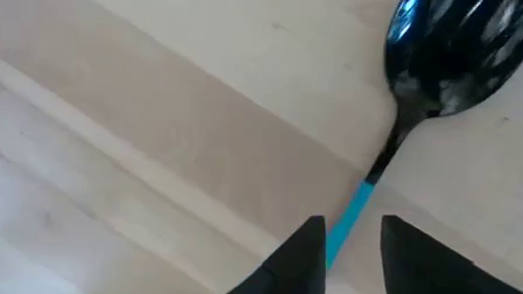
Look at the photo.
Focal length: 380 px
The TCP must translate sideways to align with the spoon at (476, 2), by 4 cm to the right.
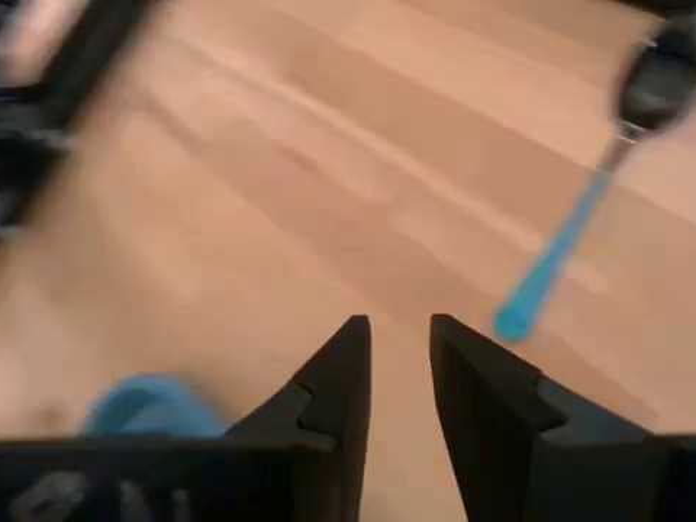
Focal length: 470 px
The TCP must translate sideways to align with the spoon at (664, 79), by 15 cm to the right.
